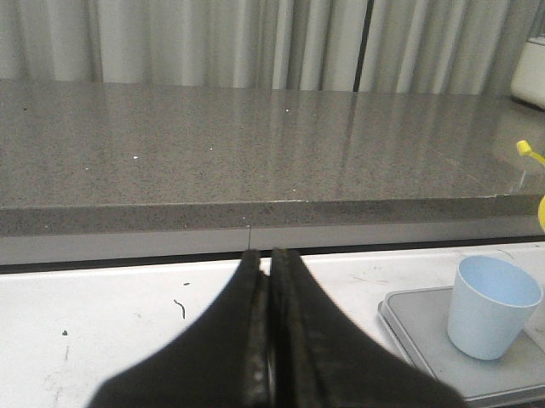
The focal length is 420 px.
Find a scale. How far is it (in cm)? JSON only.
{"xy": [415, 314], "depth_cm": 46.9}
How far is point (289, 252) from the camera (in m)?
0.116
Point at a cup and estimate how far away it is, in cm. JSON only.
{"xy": [483, 327], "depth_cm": 39.4}
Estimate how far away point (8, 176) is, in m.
0.573
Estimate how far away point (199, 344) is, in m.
0.068
